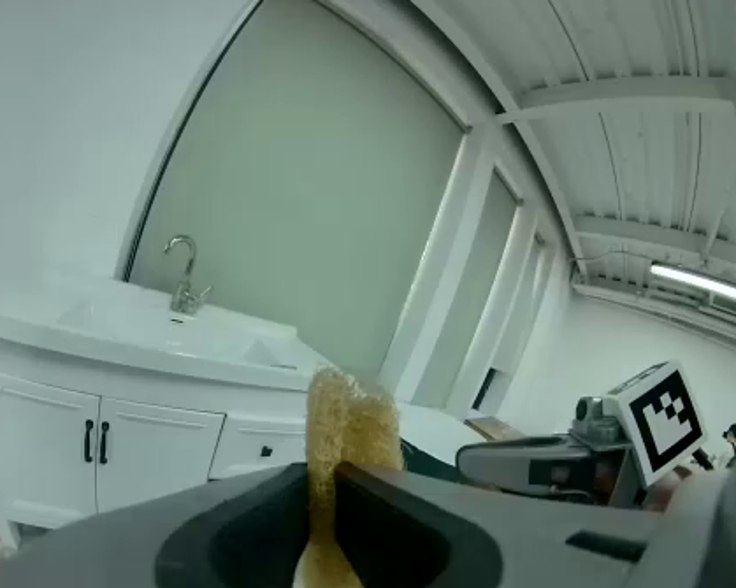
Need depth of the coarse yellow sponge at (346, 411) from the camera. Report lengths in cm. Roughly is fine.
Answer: Around 10 cm.
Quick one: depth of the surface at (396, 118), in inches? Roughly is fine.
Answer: Around 61 in.
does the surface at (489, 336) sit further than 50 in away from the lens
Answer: Yep.
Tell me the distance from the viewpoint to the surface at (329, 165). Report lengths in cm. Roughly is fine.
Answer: Around 132 cm.
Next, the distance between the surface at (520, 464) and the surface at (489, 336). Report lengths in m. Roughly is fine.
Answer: Around 2.50 m.
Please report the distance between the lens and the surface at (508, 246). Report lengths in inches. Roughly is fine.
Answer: Around 100 in.
